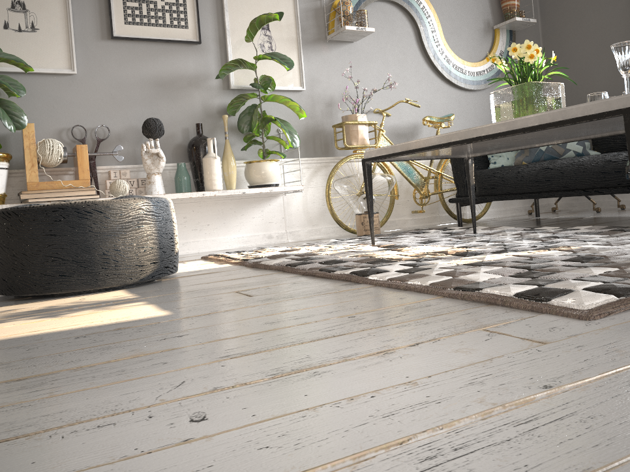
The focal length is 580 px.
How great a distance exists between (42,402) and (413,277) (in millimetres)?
1090

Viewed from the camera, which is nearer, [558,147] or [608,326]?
[608,326]

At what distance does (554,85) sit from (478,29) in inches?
115

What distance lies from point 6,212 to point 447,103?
12.1 ft

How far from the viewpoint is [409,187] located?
15.3 feet

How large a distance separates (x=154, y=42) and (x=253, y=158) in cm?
100

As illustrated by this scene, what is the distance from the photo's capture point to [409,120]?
4646mm

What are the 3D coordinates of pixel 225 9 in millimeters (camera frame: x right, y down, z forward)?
(-611, -1552, 3867)

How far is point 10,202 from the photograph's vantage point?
10.8ft

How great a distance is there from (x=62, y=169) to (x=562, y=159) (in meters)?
3.03

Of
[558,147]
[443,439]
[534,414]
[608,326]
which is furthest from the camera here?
[558,147]

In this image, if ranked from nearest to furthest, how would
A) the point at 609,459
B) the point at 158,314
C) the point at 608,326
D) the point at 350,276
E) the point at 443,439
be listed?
the point at 609,459 < the point at 443,439 < the point at 608,326 < the point at 158,314 < the point at 350,276

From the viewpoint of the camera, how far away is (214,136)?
388cm

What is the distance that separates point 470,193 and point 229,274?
1.57 metres

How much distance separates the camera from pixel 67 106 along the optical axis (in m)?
3.44

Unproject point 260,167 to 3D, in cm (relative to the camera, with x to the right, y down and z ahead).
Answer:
(-35, -44, 374)

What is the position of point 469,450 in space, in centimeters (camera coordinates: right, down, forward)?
(16, 22, 60)

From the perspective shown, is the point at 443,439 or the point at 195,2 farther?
the point at 195,2

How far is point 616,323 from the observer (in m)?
1.06

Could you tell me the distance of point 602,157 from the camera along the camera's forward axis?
3.25 metres

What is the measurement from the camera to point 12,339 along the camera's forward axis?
4.53 feet

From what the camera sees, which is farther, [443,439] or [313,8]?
[313,8]

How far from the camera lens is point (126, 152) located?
3.61m
